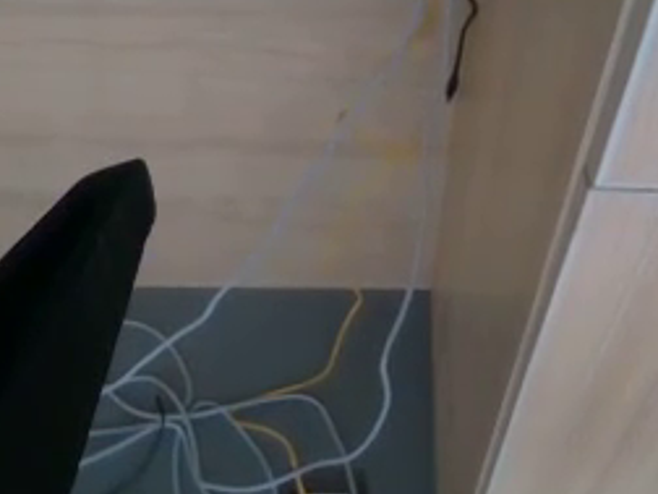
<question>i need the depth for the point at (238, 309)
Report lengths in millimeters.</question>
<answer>That's 1315 millimeters.</answer>
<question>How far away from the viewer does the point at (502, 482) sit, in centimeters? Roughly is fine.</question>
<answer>72 centimeters or so.</answer>
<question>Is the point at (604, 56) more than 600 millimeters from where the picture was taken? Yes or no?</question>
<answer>no</answer>
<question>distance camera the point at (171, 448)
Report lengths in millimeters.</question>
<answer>That's 1205 millimeters.</answer>
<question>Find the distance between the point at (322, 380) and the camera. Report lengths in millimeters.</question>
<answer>It's roughly 1242 millimeters from the lens.</answer>
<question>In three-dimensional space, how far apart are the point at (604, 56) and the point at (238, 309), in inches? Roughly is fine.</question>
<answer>That's roughly 39 inches.</answer>
